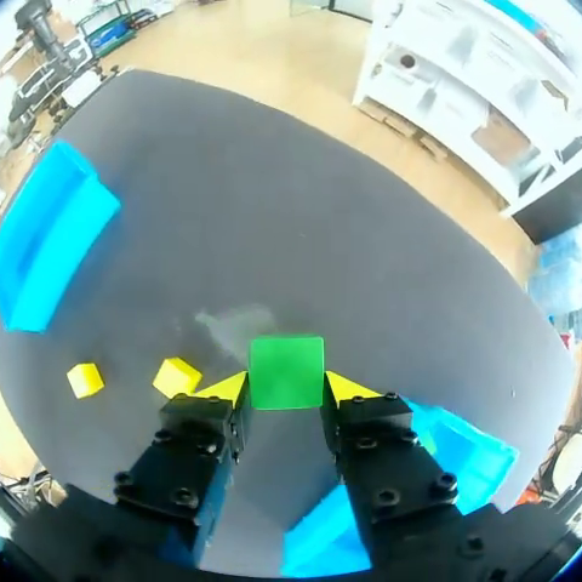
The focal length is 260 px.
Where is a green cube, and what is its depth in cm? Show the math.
Position in the image: (286, 365)
Opposite edges: (247, 373), (324, 373)
Apparent size = 324 - 247 = 77 px
Actual size ≈ 2.9 cm
Depth = focal length * actual size / apparent size = 260 * 2.9 / 77 = 9.8 cm
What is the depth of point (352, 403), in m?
0.082
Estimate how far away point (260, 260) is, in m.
0.252
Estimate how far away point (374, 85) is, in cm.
102.6
